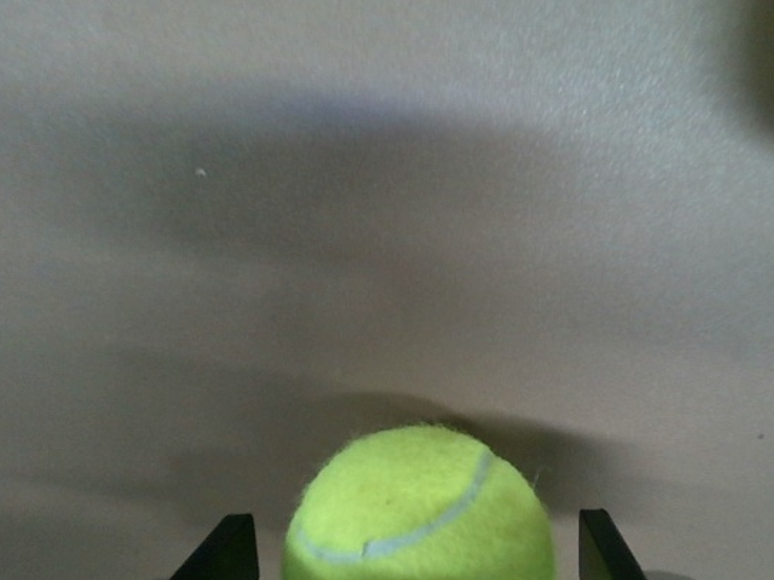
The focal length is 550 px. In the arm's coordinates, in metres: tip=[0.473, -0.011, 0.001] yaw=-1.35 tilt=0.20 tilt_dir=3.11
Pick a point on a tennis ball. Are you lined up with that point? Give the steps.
Tennis ball: pixel (419, 555)
Spot straight below the gripper: (421, 536)
Offset right in the picture ≈ 0.005 m
Offset up in the picture ≈ 0.032 m, after correcting for the viewing angle (in raw pixels, the point is below the landing spot)
Picture right, in the arm's axes = (cos(yaw), sin(yaw)) = (cos(-1.35), sin(-1.35)) = (0.219, -0.976)
Picture up, in the arm's axes = (-sin(yaw), cos(yaw)) = (0.976, 0.219)
Move = offset right × picture right + offset up × picture up = 0.005 × (0.219, -0.976) + 0.032 × (0.976, 0.219) = (0.032, 0.002) m
New position = tip + move = (0.473, -0.011) + (0.032, 0.002) = (0.505, -0.009) m
Length of the move = √(0.032² + 0.002²) = 0.032 m
Lined up (within 0.02 m)? 0.032 ≥ 0.02, so no
